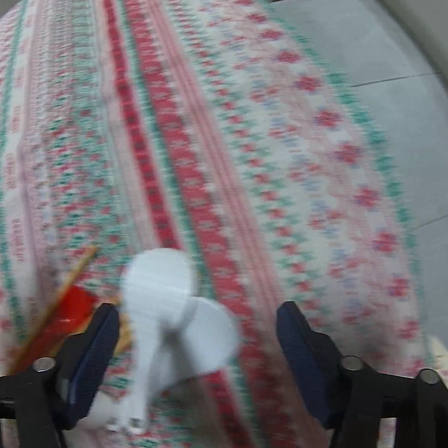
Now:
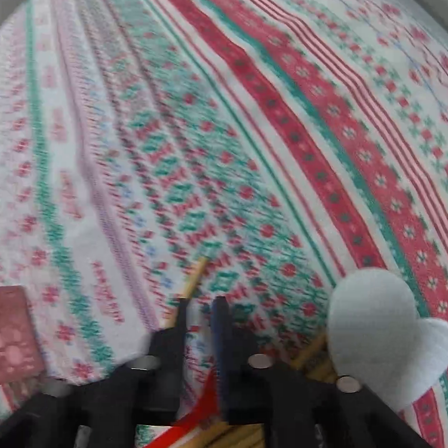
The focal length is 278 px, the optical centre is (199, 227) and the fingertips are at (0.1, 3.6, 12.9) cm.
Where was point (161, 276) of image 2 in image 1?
[45, 232]
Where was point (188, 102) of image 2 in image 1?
[85, 116]
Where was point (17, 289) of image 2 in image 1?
out of view
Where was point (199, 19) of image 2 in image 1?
[117, 46]
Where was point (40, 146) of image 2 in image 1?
[2, 132]
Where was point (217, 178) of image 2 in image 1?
[86, 171]
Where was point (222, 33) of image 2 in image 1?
[125, 60]
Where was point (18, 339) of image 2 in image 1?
out of view
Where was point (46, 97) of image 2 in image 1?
[14, 94]
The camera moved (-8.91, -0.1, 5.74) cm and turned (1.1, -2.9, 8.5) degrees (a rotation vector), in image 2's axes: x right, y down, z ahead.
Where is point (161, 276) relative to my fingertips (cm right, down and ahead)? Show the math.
Same point in image 1: (45, 232)
Lens distortion: too large to triangulate
Depth by eye ≈ 14.4 cm
Right of the camera = (x - centre x) · depth / focal length = (161 - 199) · 14.4 / 278 = -2.0 cm
Down from the camera = (y - centre y) · depth / focal length = (276 - 227) · 14.4 / 278 = 2.5 cm
From the fingertips = (right, down, depth) - fingertips = (-2.0, 2.5, 14.4) - (0.1, 3.6, 12.9) = (-2.1, -1.1, 1.5) cm
If I closed now, would that point be between the fingertips? no
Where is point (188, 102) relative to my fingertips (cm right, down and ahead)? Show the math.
Same point in image 1: (85, 116)
Lens distortion: too large to triangulate
Depth by eye ≈ 15.0 cm
Right of the camera ≈ -0.7 cm
Down from the camera ≈ -7.2 cm
From the fingertips = (right, down, depth) - fingertips = (-0.7, -7.2, 15.0) - (0.1, 3.6, 12.9) = (-0.8, -10.8, 2.1) cm
If I closed now, would that point be between the fingertips? no
